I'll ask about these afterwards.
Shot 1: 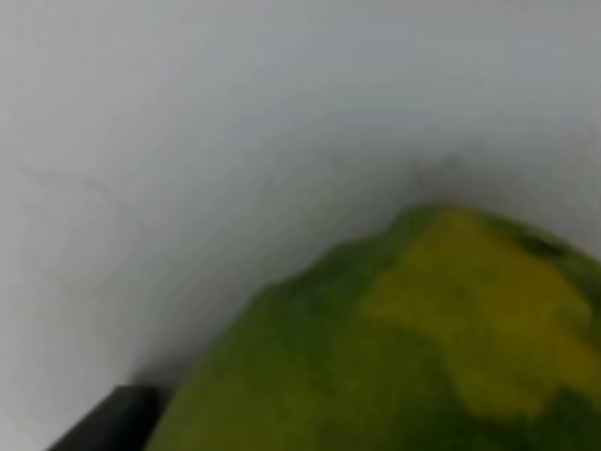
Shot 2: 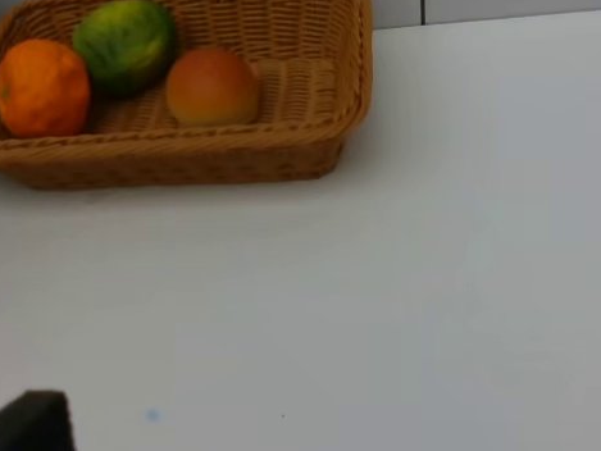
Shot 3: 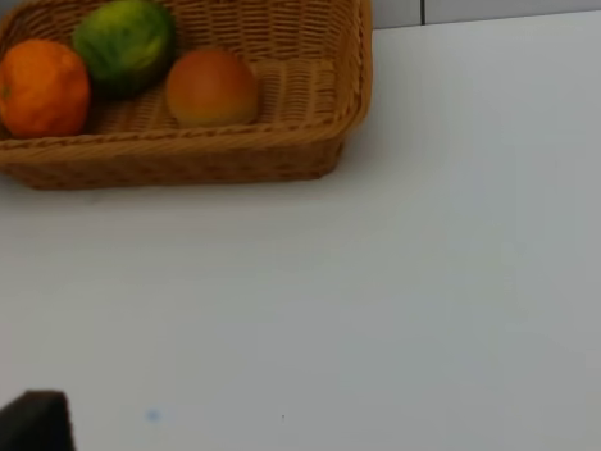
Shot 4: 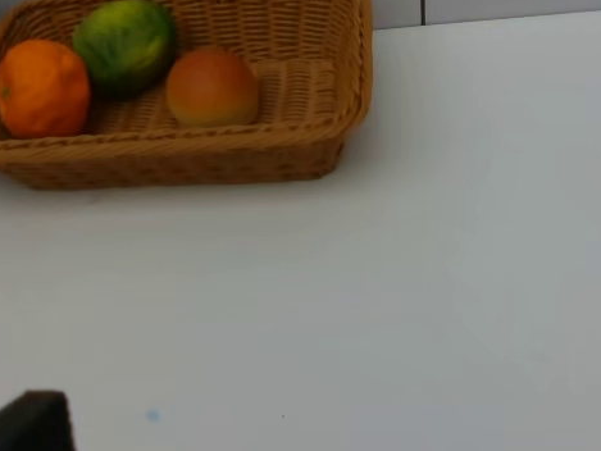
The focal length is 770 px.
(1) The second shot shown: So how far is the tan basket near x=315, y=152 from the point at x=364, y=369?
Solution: 6.1 inches
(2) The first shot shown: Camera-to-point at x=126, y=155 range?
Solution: 4.9 inches
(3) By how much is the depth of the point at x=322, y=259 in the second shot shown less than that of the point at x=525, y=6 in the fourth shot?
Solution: 6.6 inches
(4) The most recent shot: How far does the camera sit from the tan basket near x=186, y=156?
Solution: 20.3 inches
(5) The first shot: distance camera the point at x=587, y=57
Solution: 5.0 inches
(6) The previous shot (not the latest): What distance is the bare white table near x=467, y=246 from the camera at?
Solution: 19.5 inches
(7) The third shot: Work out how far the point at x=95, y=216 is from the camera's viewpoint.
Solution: 22.0 inches
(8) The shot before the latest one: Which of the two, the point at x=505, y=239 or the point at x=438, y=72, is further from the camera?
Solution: the point at x=438, y=72
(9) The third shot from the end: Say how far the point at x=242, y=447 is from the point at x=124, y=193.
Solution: 9.1 inches
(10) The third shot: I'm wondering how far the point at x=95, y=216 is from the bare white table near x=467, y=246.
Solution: 10.3 inches
